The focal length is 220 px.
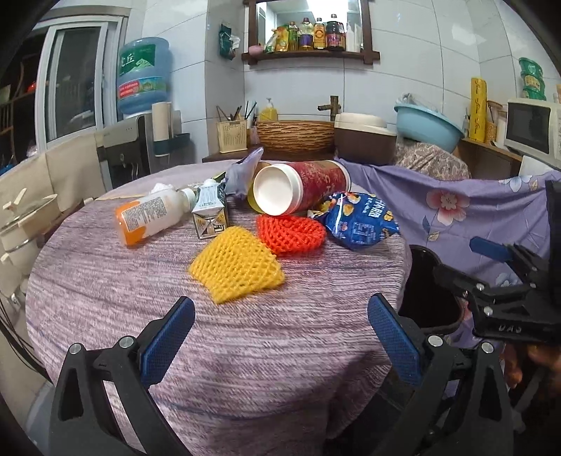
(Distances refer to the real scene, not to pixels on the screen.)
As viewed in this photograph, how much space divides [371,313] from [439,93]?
1364 mm

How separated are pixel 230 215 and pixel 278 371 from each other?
0.902ft

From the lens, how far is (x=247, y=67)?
1.005m

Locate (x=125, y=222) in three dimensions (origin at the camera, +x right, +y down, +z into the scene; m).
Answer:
(-0.215, -0.018, 0.240)

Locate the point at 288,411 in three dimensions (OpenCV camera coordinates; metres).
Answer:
(0.005, 0.127, 0.117)

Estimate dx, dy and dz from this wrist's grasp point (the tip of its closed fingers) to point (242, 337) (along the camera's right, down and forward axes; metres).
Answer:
(-0.032, 0.051, 0.033)

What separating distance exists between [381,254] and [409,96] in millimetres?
849

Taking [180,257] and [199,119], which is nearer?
[180,257]

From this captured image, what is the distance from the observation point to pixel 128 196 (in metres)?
0.463

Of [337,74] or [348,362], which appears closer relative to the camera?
[348,362]

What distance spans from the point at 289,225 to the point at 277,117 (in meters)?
1.098

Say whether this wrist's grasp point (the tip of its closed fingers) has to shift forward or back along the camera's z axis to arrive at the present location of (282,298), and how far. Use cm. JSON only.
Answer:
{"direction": "forward", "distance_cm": 7.3}

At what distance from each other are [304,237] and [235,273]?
3.35 inches

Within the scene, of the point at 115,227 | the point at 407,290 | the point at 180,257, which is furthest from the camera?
the point at 407,290

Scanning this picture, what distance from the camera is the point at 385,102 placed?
917 mm

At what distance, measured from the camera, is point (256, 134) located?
1097 millimetres

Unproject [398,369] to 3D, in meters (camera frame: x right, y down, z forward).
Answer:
(0.049, 0.056, 0.068)

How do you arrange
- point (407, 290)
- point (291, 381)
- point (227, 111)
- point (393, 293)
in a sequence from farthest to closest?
point (227, 111) → point (407, 290) → point (393, 293) → point (291, 381)

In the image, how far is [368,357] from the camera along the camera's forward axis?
0.500 feet

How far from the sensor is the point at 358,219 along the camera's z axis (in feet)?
0.840

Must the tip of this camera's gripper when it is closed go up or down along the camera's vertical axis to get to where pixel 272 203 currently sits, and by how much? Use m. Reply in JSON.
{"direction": "up", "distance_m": 0.074}

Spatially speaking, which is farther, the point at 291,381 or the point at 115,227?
the point at 115,227

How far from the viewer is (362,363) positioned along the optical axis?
14.9cm

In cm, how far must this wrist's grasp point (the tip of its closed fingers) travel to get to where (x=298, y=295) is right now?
8.1

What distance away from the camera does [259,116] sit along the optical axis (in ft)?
3.589

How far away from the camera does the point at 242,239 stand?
24.2 centimetres

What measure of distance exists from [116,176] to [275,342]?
3.670 ft
